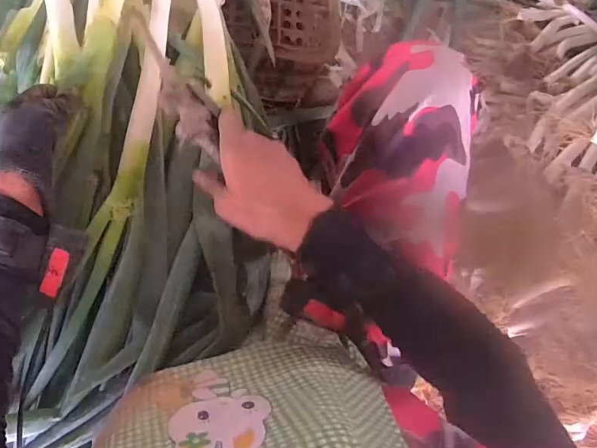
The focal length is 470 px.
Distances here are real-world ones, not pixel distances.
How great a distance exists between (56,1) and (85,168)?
0.210 m

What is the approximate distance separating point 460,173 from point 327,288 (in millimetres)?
166

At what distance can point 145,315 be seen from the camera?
0.414m

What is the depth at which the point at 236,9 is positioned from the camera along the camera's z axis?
1.974 ft

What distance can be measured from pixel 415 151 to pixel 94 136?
0.313m

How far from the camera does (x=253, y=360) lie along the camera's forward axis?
0.373m

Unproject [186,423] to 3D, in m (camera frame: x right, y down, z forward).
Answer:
(-0.067, 0.139, 0.300)

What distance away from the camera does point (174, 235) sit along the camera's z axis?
45.9cm

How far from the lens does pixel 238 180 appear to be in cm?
37.9

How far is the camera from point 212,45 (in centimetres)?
49.2

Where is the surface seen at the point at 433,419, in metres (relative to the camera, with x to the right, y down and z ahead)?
(0.109, 0.143, 0.321)

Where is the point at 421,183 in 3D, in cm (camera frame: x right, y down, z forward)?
(11.4, -3.3, 41.9)

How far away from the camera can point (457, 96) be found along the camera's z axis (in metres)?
0.414

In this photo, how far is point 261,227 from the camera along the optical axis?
368 millimetres

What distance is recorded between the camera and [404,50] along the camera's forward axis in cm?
43.8
